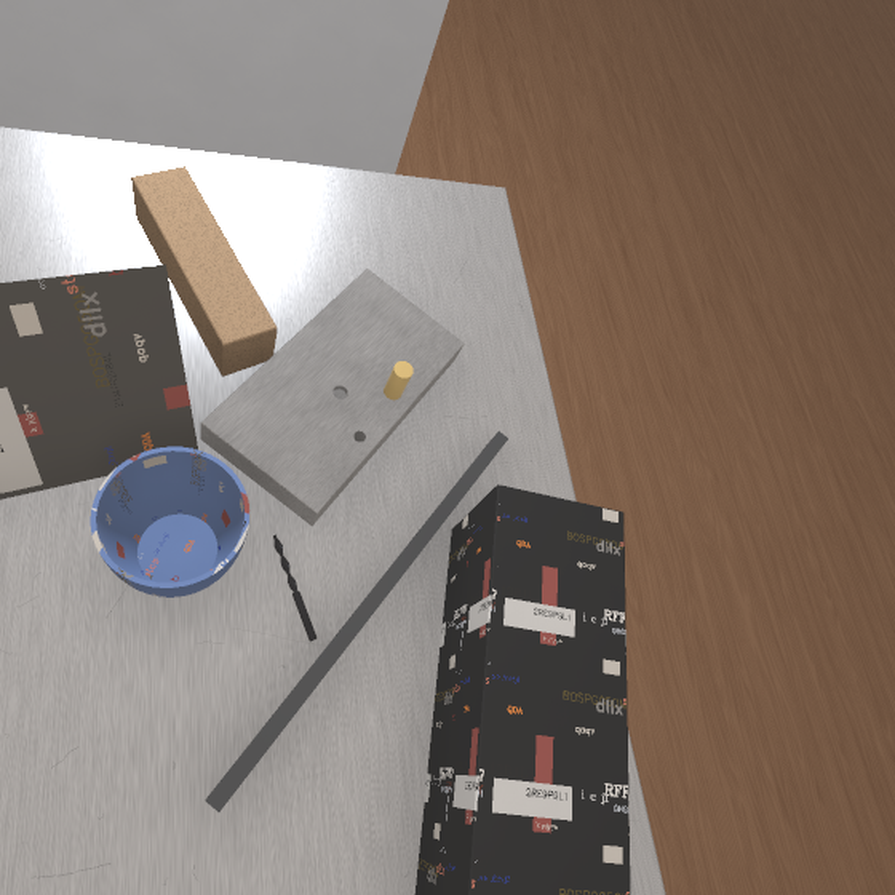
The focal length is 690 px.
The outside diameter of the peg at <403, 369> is 1.2 centimetres.
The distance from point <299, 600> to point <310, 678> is 4.8 centimetres.
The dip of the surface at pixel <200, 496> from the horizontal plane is 74 deg.
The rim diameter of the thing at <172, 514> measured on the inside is 6.7 centimetres.
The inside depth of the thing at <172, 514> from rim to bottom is 6.3 centimetres.
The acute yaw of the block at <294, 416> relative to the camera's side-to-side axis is 56 deg.
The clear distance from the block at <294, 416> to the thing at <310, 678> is 5.2 centimetres.
